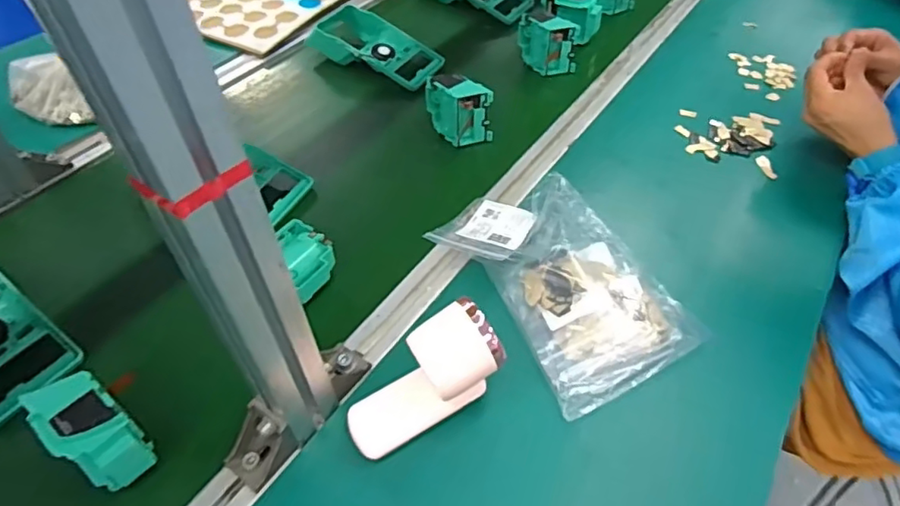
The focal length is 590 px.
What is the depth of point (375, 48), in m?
0.805
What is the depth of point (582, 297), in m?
0.527
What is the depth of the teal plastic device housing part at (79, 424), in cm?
42.5
